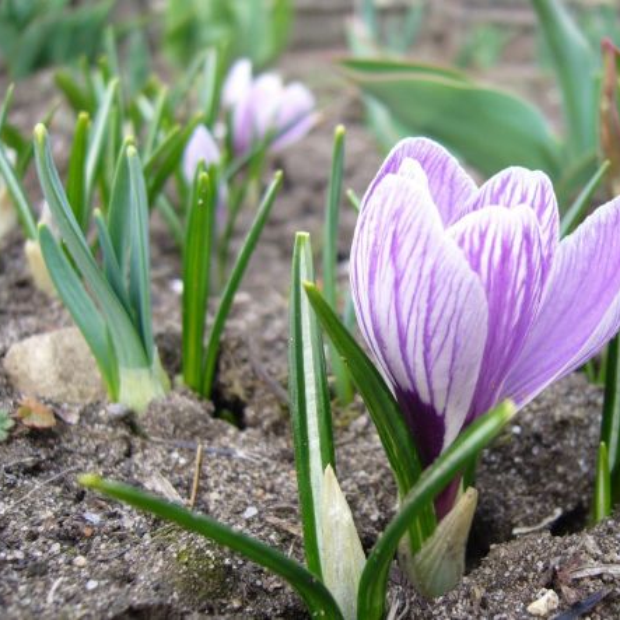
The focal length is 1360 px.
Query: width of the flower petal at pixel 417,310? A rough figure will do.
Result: 2 centimeters.
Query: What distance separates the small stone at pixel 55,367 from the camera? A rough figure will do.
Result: 31 centimeters.
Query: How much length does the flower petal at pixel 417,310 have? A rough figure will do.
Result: 5 centimeters.
